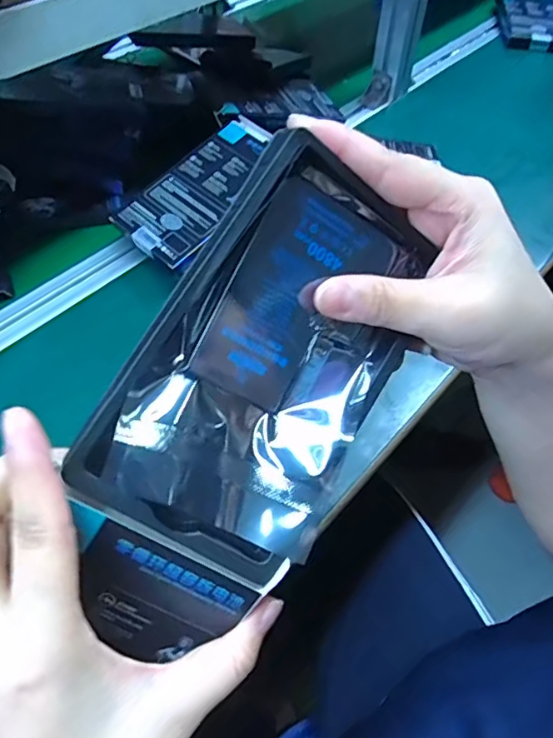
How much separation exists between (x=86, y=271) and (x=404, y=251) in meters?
0.368

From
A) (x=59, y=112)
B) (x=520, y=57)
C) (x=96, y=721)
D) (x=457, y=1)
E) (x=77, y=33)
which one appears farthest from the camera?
(x=457, y=1)

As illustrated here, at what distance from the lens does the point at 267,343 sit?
21.8cm

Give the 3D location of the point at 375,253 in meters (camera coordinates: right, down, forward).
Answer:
(0.043, -0.050, 0.229)

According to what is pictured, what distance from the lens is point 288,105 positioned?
0.633 meters

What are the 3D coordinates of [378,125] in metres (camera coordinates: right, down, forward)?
(0.142, -0.338, 0.734)

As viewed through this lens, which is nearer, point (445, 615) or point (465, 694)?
point (465, 694)

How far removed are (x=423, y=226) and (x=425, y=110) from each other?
1.972 feet

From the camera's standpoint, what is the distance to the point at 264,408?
22.1cm

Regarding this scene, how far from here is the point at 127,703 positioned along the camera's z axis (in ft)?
0.610

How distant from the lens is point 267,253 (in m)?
0.213

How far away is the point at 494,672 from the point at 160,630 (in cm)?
17.2

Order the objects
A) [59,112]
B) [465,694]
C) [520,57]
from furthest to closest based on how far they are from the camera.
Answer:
[520,57], [59,112], [465,694]

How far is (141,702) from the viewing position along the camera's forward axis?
7.45 inches

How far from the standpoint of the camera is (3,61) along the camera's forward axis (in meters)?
0.365

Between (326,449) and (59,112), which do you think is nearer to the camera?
(326,449)

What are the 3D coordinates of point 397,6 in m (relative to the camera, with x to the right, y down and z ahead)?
(0.146, -0.437, 0.638)

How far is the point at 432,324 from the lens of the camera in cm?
21.4

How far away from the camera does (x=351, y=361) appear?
9.20 inches

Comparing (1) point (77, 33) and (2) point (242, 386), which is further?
(1) point (77, 33)

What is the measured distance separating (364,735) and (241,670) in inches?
5.56

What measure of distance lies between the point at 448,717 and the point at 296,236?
9.51 inches

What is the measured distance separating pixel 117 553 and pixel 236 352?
8.9cm
